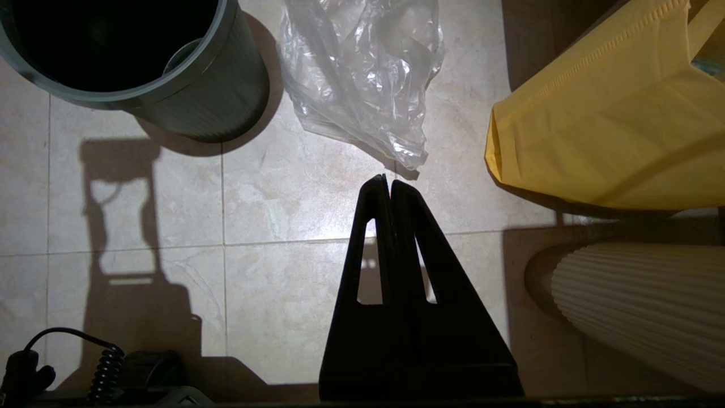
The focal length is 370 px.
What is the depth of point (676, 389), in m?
0.608
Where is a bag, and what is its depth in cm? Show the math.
Pixel: (361, 46)
Opposite edges: (285, 85), (426, 85)
Apparent span = 426 − 285 = 141 px
Actual span ≈ 22.7 cm
Depth = focal length × actual span / apparent span = 370 × 22.7 / 141 = 59.6 cm
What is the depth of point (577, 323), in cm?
50.5
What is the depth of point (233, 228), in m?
0.631
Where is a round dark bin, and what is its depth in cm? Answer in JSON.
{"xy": [157, 58], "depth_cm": 60.2}
